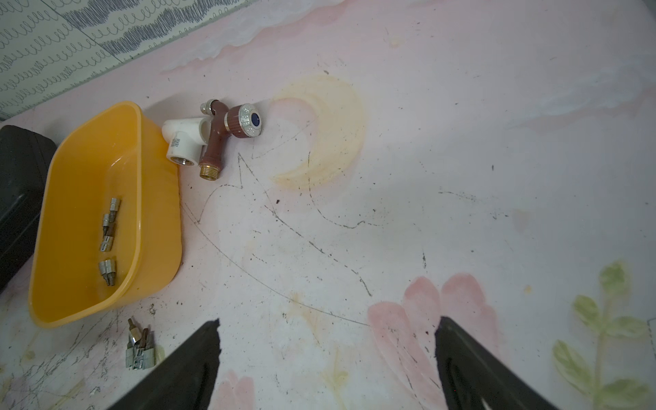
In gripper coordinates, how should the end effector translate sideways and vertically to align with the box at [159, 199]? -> Move the gripper 199 mm left and 34 mm down.
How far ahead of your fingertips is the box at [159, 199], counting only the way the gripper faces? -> 181 mm.
